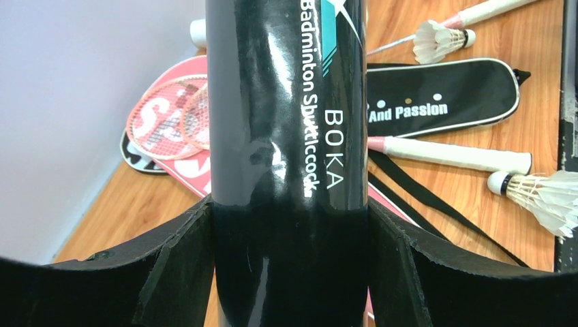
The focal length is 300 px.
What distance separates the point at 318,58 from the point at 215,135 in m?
0.047

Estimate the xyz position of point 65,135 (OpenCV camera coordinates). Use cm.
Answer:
(-42.1, -5.7, 53.6)

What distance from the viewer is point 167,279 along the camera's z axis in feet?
0.272

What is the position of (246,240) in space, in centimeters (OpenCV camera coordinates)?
(-1.7, 2.6, 10.3)

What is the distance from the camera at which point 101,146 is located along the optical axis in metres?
0.594

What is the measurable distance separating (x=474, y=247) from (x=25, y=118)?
684 mm

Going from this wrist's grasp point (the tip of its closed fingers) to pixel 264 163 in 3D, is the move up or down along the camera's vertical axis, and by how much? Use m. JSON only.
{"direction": "up", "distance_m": 0.018}

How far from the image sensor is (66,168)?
1.787ft

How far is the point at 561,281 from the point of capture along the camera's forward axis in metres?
0.042

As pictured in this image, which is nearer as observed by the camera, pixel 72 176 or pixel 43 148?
pixel 43 148

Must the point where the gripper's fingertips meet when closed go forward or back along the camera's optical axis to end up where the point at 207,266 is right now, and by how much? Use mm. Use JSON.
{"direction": "back", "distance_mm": 29}

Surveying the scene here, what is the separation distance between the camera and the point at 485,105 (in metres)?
0.380

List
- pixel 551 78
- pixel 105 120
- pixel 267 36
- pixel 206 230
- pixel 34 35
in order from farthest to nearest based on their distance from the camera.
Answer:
1. pixel 105 120
2. pixel 34 35
3. pixel 551 78
4. pixel 206 230
5. pixel 267 36

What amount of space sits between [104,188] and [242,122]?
23.93 inches

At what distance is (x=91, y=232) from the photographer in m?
0.531

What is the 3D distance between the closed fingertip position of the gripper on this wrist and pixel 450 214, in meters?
0.272

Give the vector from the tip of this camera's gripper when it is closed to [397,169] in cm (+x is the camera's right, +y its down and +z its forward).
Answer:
(14.0, -1.3, 24.7)

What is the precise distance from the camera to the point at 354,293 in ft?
0.355

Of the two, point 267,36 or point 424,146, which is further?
point 424,146

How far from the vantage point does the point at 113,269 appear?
0.058 metres

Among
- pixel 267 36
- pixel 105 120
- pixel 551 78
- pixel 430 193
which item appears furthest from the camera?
pixel 105 120

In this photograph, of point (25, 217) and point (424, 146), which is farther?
point (25, 217)

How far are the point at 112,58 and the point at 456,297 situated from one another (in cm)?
70.1

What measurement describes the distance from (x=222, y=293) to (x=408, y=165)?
1.117 feet

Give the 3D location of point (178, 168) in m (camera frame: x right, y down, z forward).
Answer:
(-0.192, 0.004, 0.490)

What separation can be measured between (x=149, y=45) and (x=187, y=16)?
135 mm

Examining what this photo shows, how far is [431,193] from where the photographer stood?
0.366m
